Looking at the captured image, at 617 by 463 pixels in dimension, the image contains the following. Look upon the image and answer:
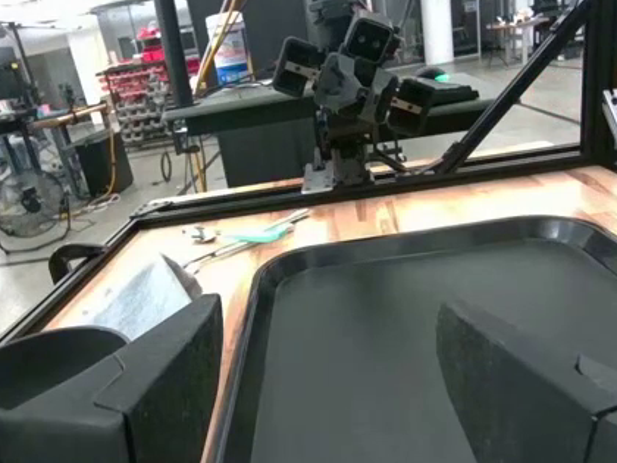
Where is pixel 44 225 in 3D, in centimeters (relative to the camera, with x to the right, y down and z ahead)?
(-205.0, -4.5, 358.2)

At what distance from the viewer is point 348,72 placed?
0.537 m

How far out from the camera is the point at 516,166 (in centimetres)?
72.1

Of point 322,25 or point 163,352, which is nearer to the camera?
point 163,352

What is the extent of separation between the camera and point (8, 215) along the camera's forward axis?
3520 millimetres

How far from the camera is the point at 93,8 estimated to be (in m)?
4.455

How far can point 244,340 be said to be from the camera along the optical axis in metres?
0.415

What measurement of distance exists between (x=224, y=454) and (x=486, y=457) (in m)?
0.257

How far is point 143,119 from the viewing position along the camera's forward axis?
4.793 metres

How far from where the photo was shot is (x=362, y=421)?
0.327m

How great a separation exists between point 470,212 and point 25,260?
3.292 meters

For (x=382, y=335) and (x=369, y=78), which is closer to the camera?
(x=382, y=335)

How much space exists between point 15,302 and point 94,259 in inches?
92.21

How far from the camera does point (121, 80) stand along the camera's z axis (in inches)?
181.82

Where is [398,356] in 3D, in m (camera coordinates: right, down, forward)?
(0.071, 0.100, 0.383)

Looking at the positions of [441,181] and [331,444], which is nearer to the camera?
[331,444]

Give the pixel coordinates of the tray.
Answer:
(429, 302)

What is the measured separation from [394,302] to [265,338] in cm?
12.8
